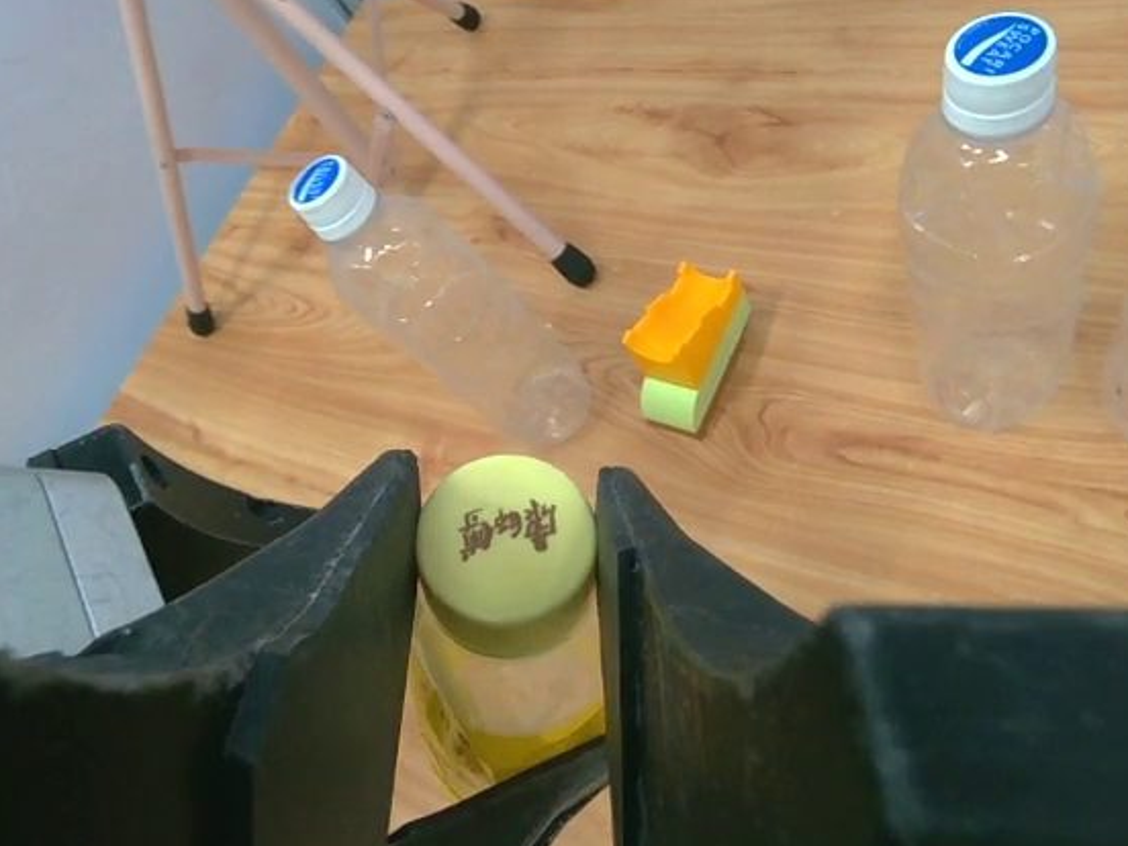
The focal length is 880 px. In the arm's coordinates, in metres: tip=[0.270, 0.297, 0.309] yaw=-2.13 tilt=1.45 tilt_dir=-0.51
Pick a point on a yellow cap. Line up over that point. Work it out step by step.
Yellow cap: at (505, 518)
Going straight down, the gripper lands at: (814, 747)
Offset right in the image ≈ 0.004 m
Offset up in the image ≈ -0.013 m, ignoring height (the point only appears above the landing spot because of the viewpoint)
Image right, in the arm's axes = (cos(yaw), sin(yaw)) = (cos(-2.13), sin(-2.13)) = (-0.531, -0.848)
Image up, in the arm's axes = (-sin(yaw), cos(yaw)) = (0.848, -0.531)
Move = offset right · image right + offset up · image up = 0.004 · (-0.531, -0.848) + (-0.013) · (0.848, -0.531) = (-0.013, 0.004) m
Target = tip + move = (0.270, 0.297) + (-0.013, 0.004) = (0.257, 0.301) m
Distance to move = √((-0.013)² + 0.004²) = 0.014 m
Lined up before the move (within 0.02 m)? 0.014 < 0.02, so yes
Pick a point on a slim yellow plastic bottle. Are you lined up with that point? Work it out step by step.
Slim yellow plastic bottle: at (505, 691)
Going straight down, the gripper lands at: (814, 747)
Offset right in the image ≈ -0.009 m
Offset up in the image ≈ -0.031 m, ignoring height (the point only appears above the landing spot because of the viewpoint)
Image right, in the arm's axes = (cos(yaw), sin(yaw)) = (cos(-2.13), sin(-2.13)) = (-0.531, -0.848)
Image up, in the arm's axes = (-sin(yaw), cos(yaw)) = (0.848, -0.531)
Move = offset right · image right + offset up · image up = -0.009 · (-0.531, -0.848) + (-0.031) · (0.848, -0.531) = (-0.022, 0.024) m
Target = tip + move = (0.270, 0.297) + (-0.022, 0.024) = (0.248, 0.321) m
Distance to move = √((-0.022)² + 0.024²) = 0.033 m
Lined up (within 0.02 m)? 0.033 ≥ 0.02, so no
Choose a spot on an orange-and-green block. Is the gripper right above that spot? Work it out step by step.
Orange-and-green block: at (681, 340)
Going straight down, the gripper lands at: (814, 747)
Offset right in the image ≈ -0.027 m
Offset up in the image ≈ 0.186 m
Image right, in the arm's axes = (cos(yaw), sin(yaw)) = (cos(-2.13), sin(-2.13)) = (-0.531, -0.848)
Image up, in the arm's axes = (-sin(yaw), cos(yaw)) = (0.848, -0.531)
Move = offset right · image right + offset up · image up = -0.027 · (-0.531, -0.848) + 0.186 · (0.848, -0.531) = (0.172, -0.076) m
Target = tip + move = (0.270, 0.297) + (0.172, -0.076) = (0.442, 0.221) m
Distance to move = √(0.172² + (-0.076)²) = 0.188 m
Lined up (within 0.02 m)? 0.188 ≥ 0.02, so no
